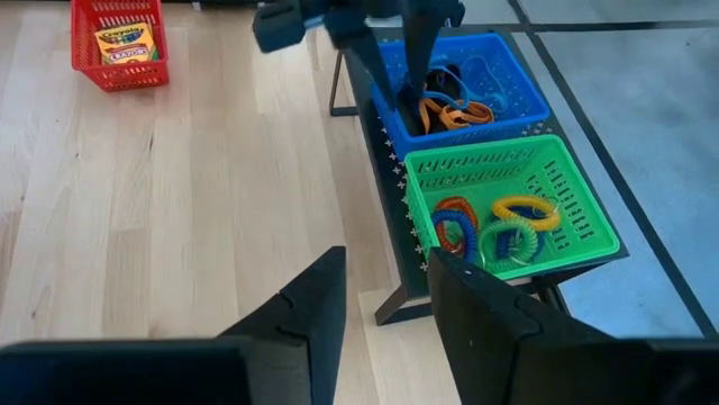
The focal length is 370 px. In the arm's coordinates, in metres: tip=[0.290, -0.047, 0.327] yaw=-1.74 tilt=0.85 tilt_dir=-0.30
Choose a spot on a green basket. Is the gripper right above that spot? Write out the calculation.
Green basket: at (483, 172)
Going straight down, the gripper lands at: (323, 357)
Error right in the picture ≈ 0.131 m
Error up in the picture ≈ 0.146 m
Picture right, in the arm's axes = (cos(yaw), sin(yaw)) = (cos(-1.74), sin(-1.74)) = (-0.168, -0.986)
Picture up, in the arm's axes = (-sin(yaw), cos(yaw)) = (0.986, -0.168)
Move = error right × picture right + error up × picture up = 0.131 × (-0.168, -0.986) + 0.146 × (0.986, -0.168) = (0.122, -0.154) m
Target = tip + move = (0.290, -0.047) + (0.122, -0.154) = (0.412, -0.201) m
Distance to move = √(0.122² + (-0.154)²) = 0.196 m
Lined up (within 0.02 m)? 0.196 ≥ 0.02, so no
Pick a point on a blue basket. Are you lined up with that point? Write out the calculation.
Blue basket: at (492, 68)
Going straight down, the gripper lands at: (323, 357)
Error right in the picture ≈ 0.152 m
Error up in the picture ≈ 0.265 m
Picture right, in the arm's axes = (cos(yaw), sin(yaw)) = (cos(-1.74), sin(-1.74)) = (-0.168, -0.986)
Picture up, in the arm's axes = (-sin(yaw), cos(yaw)) = (0.986, -0.168)
Move = error right × picture right + error up × picture up = 0.152 × (-0.168, -0.986) + 0.265 × (0.986, -0.168) = (0.236, -0.194) m
Target = tip + move = (0.290, -0.047) + (0.236, -0.194) = (0.526, -0.241) m
Distance to move = √(0.236² + (-0.194)²) = 0.306 m
Lined up (within 0.02 m)? 0.306 ≥ 0.02, so no
